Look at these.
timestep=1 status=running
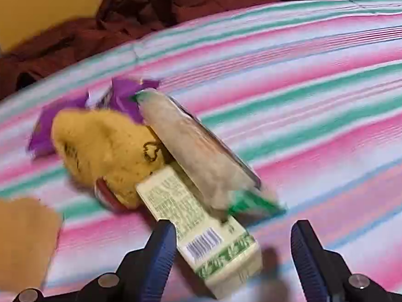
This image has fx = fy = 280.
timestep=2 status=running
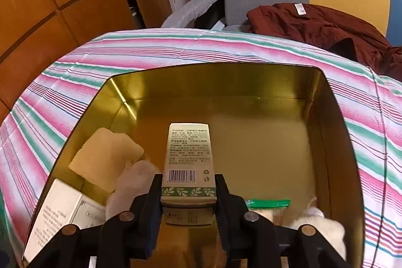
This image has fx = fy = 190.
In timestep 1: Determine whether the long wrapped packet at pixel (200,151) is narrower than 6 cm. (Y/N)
Y
